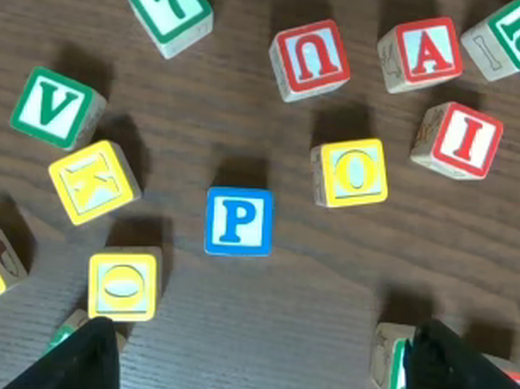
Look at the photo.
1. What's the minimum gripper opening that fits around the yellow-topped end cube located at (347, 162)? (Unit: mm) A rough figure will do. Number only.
33
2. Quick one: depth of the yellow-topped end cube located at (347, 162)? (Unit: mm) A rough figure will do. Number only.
259
